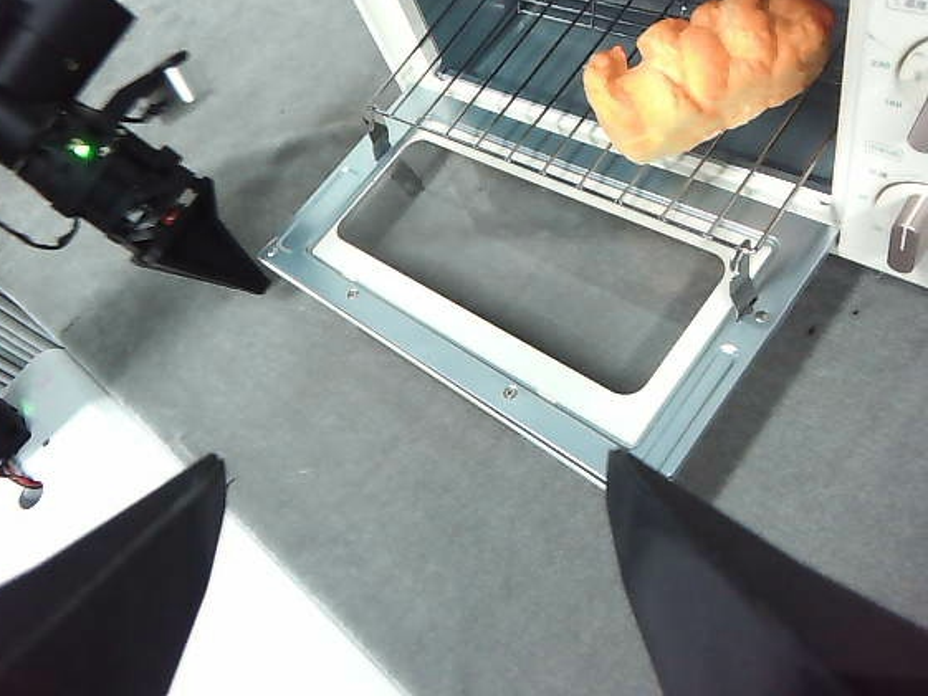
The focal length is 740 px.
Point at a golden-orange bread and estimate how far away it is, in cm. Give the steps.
Location: (750, 50)
Endpoints: (691, 16), (742, 123)
Size in pixels = sqrt((742 - 691)^2 + (123 - 16)^2) = 119 px
True size: about 5.4 cm
Depth = focal length * true size / size in pixels = 740 * 5.4 / 119 = 33.6 cm
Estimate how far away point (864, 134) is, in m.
0.285
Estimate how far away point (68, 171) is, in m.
0.413
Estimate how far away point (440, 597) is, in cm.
37.1
